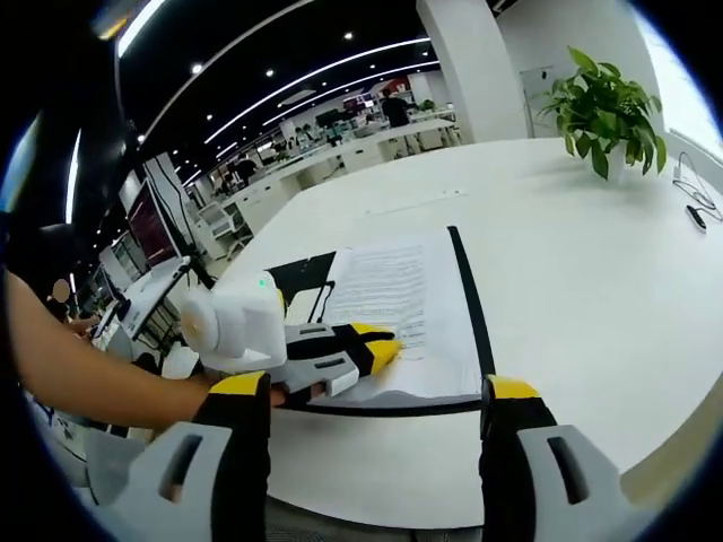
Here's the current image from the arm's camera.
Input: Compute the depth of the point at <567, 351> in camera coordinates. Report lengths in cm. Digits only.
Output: 17
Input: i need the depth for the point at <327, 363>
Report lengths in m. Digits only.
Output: 0.19
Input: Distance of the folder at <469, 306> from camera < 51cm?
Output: Yes
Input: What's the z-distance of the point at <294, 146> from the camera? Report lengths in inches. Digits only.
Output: 198
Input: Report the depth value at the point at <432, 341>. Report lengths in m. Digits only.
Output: 0.23
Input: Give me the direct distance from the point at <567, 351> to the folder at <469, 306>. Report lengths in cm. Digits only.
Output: 13
